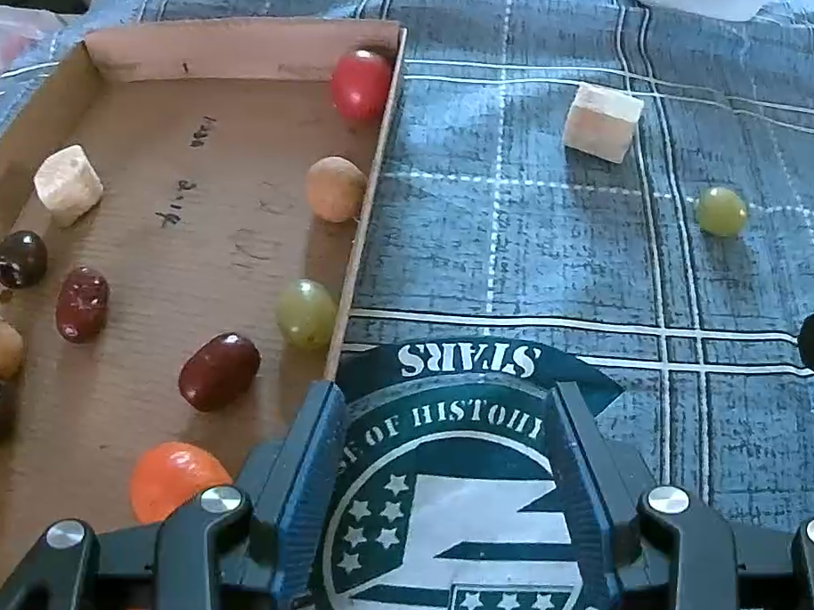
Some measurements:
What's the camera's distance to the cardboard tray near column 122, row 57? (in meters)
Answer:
0.266
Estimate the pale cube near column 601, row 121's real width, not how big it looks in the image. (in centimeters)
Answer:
3.1
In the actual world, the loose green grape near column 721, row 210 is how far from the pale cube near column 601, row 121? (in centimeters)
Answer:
6.5
